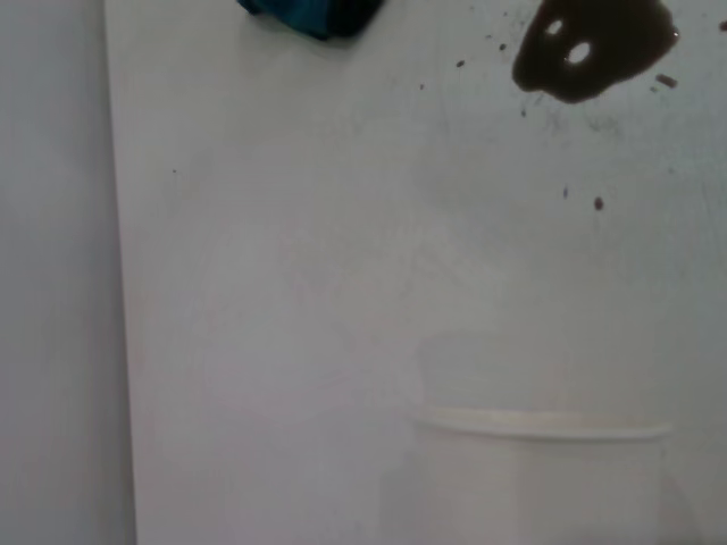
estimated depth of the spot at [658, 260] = 21.8 centimeters
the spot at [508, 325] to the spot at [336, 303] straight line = 8.2 centimeters
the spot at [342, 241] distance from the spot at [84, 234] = 18.5 centimeters
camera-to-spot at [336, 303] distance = 29.9 centimeters
